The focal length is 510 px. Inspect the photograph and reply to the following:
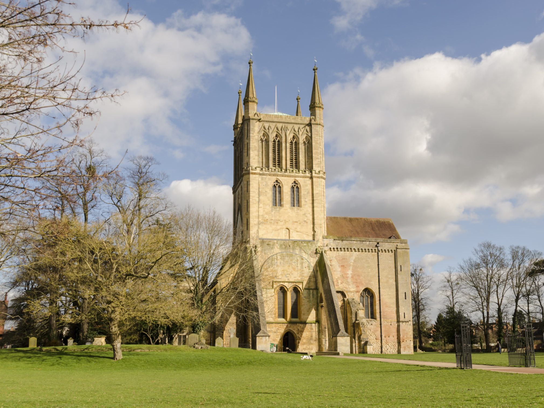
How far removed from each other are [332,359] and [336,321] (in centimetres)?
674

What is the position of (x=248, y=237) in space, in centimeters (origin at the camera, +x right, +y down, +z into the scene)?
(-182, 260, 4019)

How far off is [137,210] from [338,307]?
15662mm

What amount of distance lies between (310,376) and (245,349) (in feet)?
42.6

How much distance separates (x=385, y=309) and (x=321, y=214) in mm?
9551

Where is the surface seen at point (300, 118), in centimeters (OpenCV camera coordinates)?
(246, -742, 4412)

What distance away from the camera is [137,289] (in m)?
26.3

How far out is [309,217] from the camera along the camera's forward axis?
42.0 metres

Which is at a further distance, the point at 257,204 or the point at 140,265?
the point at 257,204

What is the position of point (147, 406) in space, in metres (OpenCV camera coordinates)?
(-2.63, 4.26, 10.79)

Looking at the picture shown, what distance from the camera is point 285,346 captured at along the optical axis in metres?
40.0

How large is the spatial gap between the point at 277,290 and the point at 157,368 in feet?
56.1

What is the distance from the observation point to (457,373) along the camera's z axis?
18.1 meters

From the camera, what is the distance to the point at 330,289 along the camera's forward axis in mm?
37932

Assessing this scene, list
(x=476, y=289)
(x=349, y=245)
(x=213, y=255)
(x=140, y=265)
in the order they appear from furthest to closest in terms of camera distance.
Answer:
(x=476, y=289)
(x=349, y=245)
(x=213, y=255)
(x=140, y=265)

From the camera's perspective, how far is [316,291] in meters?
40.2

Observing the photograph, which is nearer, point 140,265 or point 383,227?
point 140,265

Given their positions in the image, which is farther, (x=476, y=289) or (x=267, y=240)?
(x=476, y=289)

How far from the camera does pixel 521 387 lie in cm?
1287

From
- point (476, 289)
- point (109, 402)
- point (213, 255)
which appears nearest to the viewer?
point (109, 402)

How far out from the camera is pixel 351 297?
41.4 meters

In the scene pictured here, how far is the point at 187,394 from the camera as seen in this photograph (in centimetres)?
1305

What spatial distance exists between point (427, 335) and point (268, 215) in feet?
122
